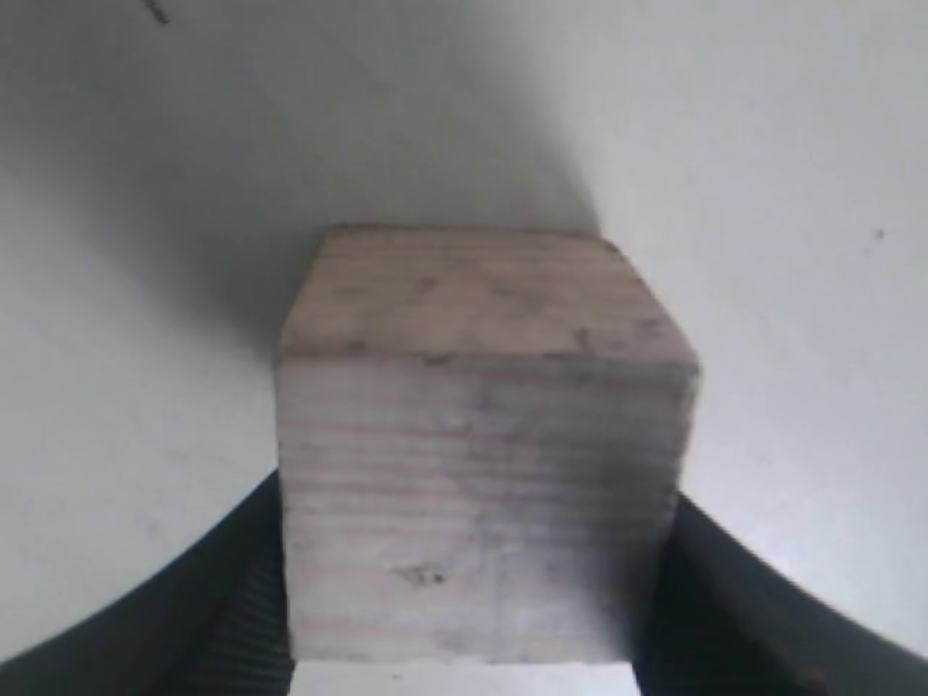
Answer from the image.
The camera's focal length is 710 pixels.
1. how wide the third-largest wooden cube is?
0.049 m
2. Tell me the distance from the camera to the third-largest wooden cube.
0.086 m
